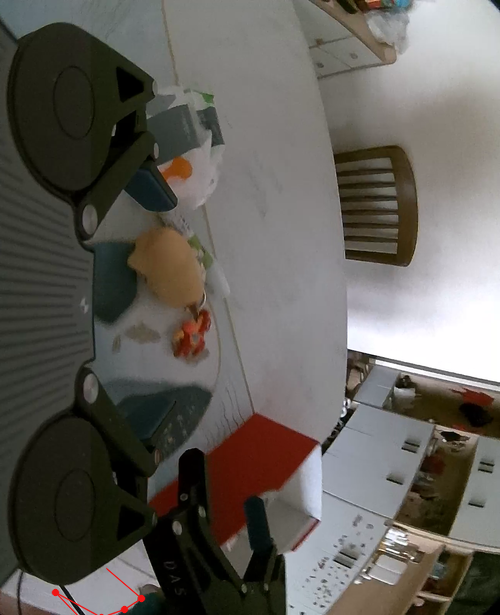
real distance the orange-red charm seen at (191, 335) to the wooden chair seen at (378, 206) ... 1.02 metres.
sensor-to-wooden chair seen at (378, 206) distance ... 1.00 metres.
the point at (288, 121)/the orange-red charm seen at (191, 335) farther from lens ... The point at (288, 121).
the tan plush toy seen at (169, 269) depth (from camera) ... 0.23 metres.
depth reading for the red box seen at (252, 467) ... 0.31 metres.
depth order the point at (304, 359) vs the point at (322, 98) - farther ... The point at (322, 98).
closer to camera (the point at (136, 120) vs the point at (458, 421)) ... The point at (136, 120).
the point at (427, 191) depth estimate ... 0.85 metres.
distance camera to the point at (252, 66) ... 0.30 metres.
